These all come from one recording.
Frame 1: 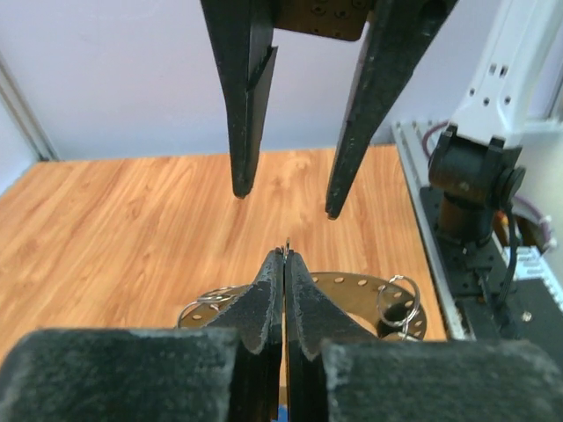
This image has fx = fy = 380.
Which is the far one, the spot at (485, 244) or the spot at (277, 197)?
the spot at (277, 197)
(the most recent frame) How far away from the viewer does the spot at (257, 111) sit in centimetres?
about 14.2 cm
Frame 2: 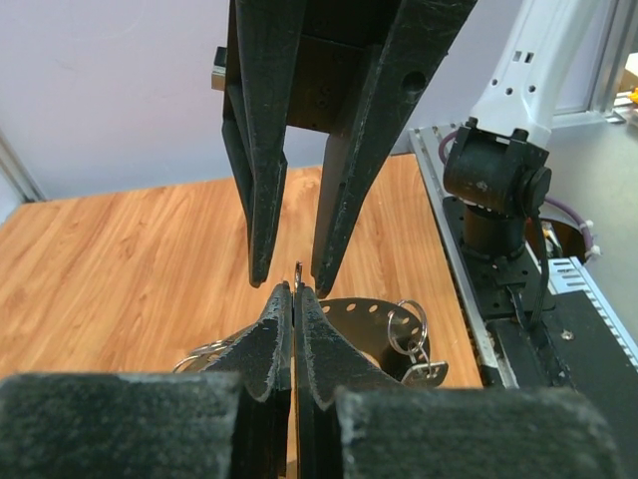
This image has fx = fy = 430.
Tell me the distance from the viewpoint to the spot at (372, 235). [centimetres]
about 55.1 cm
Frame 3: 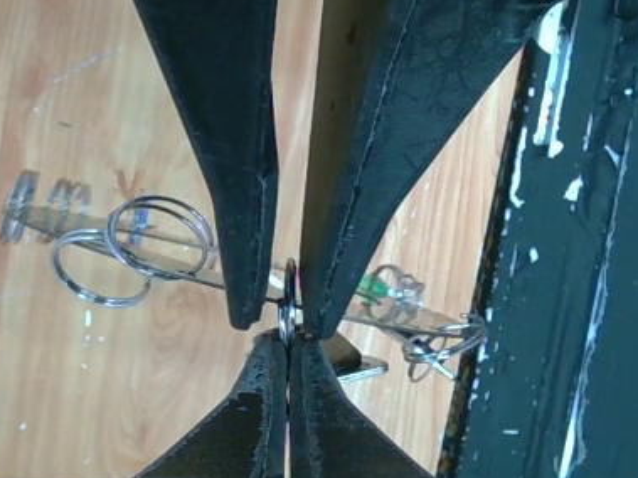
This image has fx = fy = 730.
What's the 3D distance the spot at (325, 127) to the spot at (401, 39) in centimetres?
about 4.0 cm
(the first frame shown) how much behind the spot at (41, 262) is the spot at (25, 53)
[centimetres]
about 15.9 cm
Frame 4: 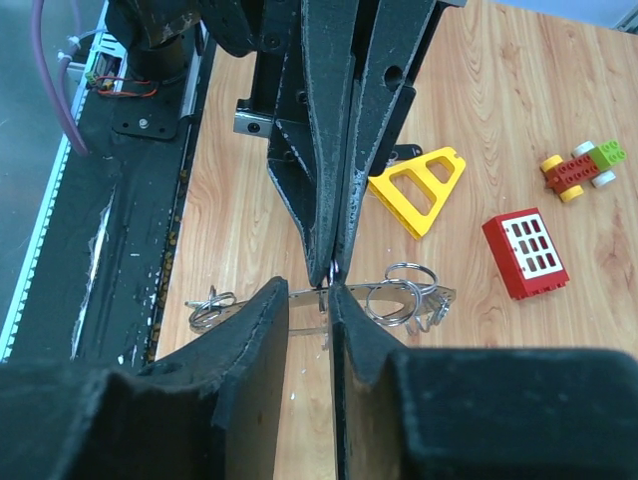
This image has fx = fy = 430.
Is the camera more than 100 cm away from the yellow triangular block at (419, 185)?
no
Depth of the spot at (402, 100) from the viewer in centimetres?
about 19.2 cm
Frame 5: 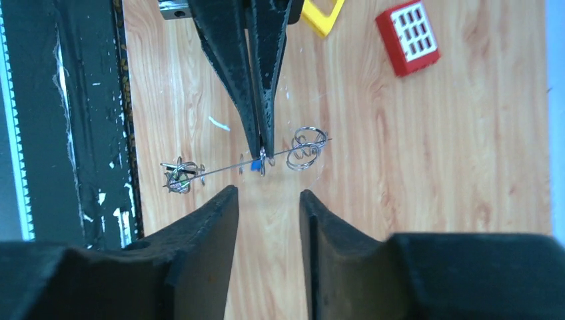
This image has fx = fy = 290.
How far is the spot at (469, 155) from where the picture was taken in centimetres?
about 48.9 cm
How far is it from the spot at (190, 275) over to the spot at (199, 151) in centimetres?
about 33.3 cm
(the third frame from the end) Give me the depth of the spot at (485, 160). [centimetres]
about 42.0 cm
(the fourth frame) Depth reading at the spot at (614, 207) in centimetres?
about 58.8 cm
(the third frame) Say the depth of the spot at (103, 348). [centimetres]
about 39.7 cm
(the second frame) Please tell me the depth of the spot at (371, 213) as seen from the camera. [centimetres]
about 58.6 cm
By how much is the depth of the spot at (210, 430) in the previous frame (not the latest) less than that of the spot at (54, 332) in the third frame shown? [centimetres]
33.8 cm
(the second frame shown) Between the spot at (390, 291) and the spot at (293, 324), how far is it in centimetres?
about 38.2 cm
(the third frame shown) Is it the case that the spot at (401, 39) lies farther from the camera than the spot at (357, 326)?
no
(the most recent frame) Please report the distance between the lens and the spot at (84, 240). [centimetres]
about 36.2 cm
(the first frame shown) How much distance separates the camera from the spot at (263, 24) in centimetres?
about 13.2 cm
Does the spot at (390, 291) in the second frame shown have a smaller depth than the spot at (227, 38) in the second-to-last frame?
no
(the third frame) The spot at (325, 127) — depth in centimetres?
about 12.8 cm
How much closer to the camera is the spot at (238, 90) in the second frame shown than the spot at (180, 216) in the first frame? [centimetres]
41.9 cm
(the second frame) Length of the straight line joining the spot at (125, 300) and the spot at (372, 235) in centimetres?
about 32.1 cm
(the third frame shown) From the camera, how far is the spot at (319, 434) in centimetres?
about 9.2 cm
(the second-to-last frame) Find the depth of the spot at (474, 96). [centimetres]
about 61.0 cm
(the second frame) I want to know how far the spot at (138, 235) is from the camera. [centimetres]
about 62.9 cm
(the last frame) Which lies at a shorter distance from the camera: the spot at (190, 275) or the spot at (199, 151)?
the spot at (190, 275)
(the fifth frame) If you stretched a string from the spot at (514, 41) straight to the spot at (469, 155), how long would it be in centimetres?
about 22.1 cm
